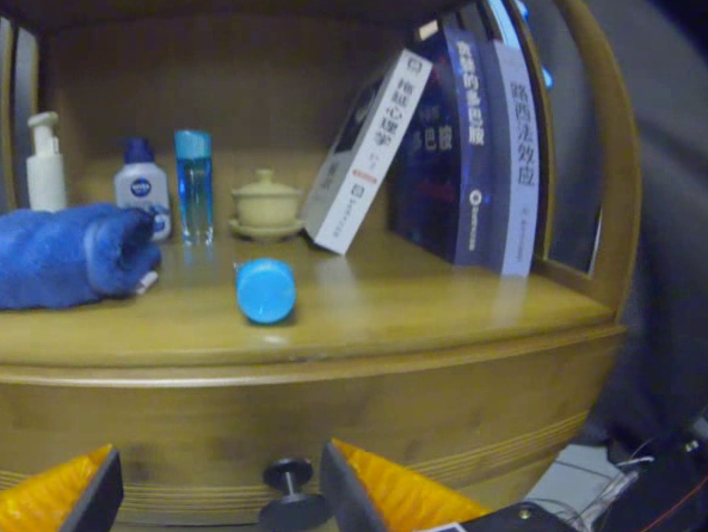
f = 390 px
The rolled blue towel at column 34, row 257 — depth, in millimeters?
169 mm
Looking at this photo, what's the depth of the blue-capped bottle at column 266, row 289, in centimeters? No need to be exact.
19 cm
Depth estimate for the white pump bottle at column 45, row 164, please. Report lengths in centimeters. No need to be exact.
30 cm
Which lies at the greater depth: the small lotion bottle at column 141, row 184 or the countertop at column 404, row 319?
the small lotion bottle
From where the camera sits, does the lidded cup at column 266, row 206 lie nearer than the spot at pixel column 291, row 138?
yes
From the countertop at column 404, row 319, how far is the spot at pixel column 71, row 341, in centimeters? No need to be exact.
19 cm
